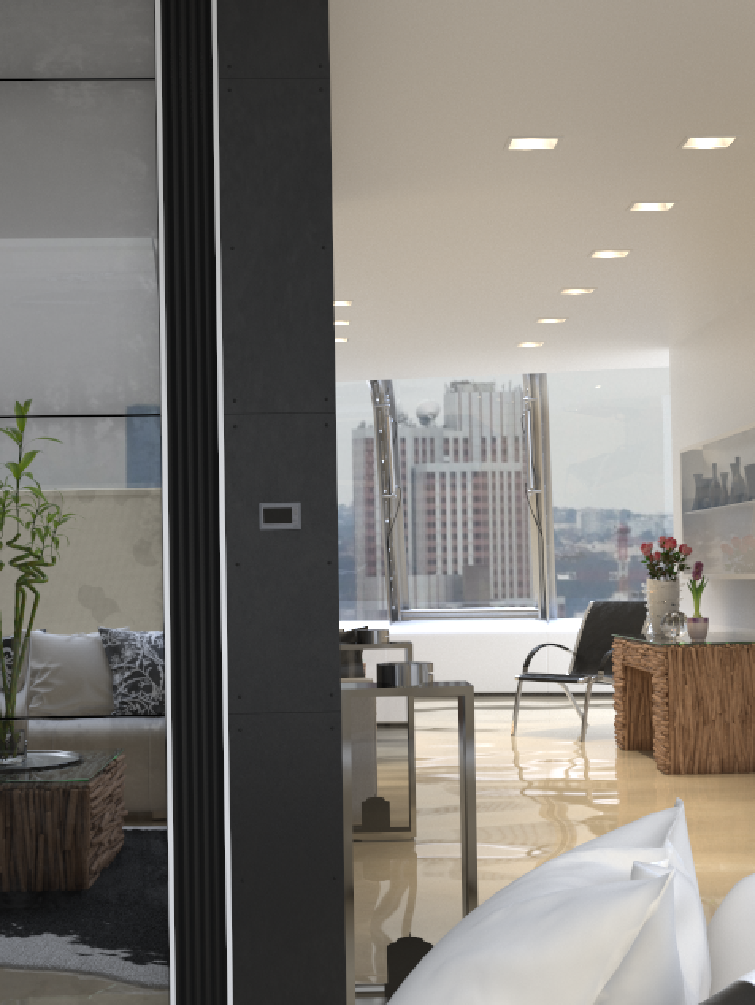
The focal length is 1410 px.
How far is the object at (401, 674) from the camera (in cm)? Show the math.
Endpoints: (376, 675), (433, 673)
True size ≈ 15.2 cm
Apparent size = √((433 − 376)² + (675 − 673)²) = 57 px
Distance from the camera = focal length × true size ÷ apparent size = 1410 × 15.2 ÷ 57 = 376.0 cm
